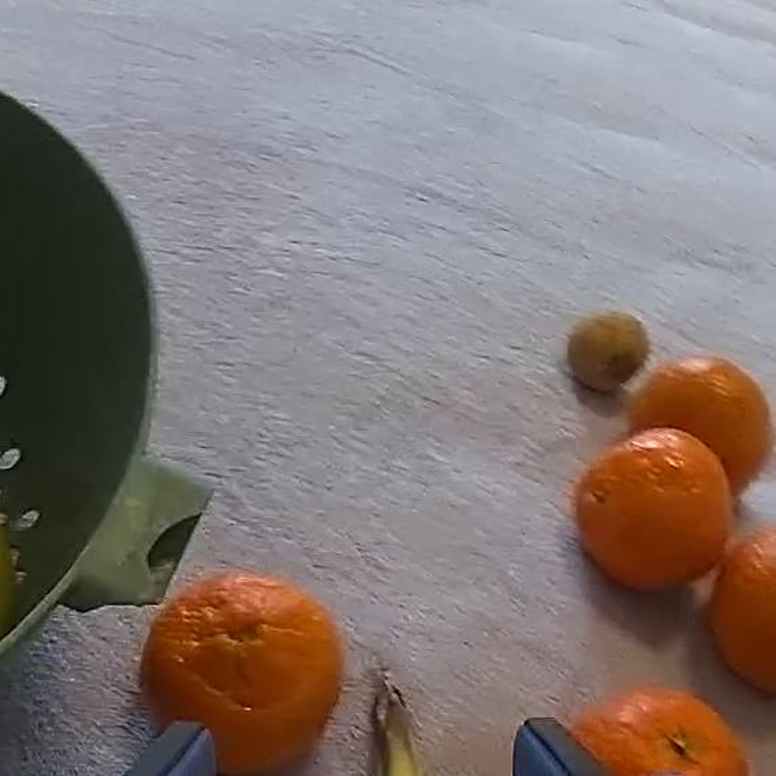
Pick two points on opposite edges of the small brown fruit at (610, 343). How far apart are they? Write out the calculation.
Actual size ≈ 2.9 cm
Opposite edges: (575, 379), (636, 318)
Size in the image = √((636 - 575)² + (379 - 318)²) = 86 px
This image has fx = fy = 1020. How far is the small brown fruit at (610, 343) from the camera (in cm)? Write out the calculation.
Depth = focal length · actual size / size in the image = 1020 · 2.9 / 86 = 34.4 cm
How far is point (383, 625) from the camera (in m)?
0.256
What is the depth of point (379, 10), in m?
0.508
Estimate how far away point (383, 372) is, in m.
0.316
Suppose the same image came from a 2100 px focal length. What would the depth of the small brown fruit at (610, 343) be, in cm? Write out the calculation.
Depth = focal length · actual size / size in the image = 2100 · 2.9 / 86 = 70.8 cm
